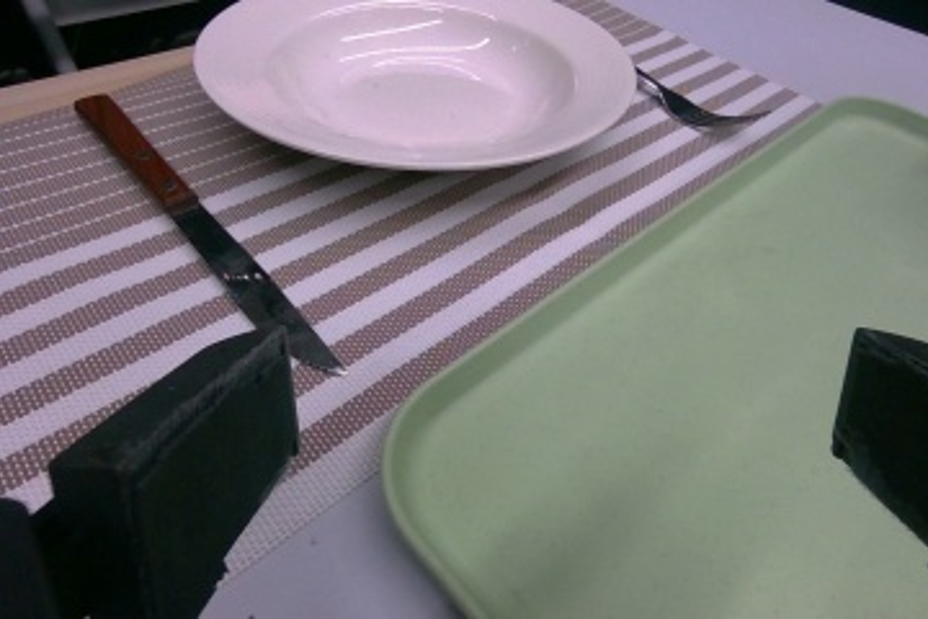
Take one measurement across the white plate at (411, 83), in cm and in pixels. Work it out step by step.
Physical span ≈ 19.2 cm
Edges: (202, 85), (632, 85)
Span in the image = 632 − 202 = 430 px
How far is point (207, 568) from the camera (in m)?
0.06
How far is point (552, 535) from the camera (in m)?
0.15
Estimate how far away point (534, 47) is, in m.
0.31
